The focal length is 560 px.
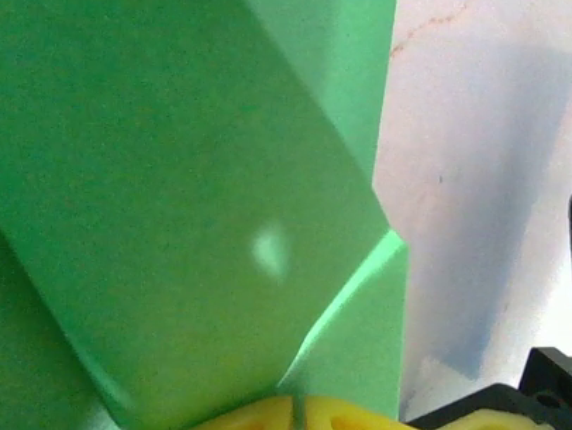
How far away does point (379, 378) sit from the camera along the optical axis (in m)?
0.121

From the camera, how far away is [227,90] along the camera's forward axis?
0.064 m

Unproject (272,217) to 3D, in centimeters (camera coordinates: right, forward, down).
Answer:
(-0.2, 7.7, 0.0)

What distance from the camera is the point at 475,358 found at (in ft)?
0.666

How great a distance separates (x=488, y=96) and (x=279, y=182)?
0.275 ft

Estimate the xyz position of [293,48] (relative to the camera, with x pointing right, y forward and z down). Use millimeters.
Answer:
(1, 73, -22)

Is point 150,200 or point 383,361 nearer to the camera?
point 150,200

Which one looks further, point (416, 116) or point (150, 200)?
point (416, 116)

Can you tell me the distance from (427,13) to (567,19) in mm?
87

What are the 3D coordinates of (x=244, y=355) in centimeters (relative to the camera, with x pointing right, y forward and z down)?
(-0.6, 8.3, 2.1)

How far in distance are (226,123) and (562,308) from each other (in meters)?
0.304

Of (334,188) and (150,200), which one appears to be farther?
(334,188)

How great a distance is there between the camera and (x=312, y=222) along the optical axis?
0.275ft

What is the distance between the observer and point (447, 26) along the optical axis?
0.363 ft

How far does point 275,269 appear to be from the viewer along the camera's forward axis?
3.20 inches

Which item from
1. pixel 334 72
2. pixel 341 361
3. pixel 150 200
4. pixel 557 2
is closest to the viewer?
pixel 150 200

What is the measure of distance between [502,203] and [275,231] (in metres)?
0.115

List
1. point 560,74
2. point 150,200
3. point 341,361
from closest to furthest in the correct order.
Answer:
point 150,200 → point 341,361 → point 560,74

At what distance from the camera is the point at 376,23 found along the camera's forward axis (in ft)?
0.285

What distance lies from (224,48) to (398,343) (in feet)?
0.268

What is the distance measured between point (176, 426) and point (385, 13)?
71 millimetres

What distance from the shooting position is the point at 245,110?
6.8 cm

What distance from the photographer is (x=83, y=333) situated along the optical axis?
61mm
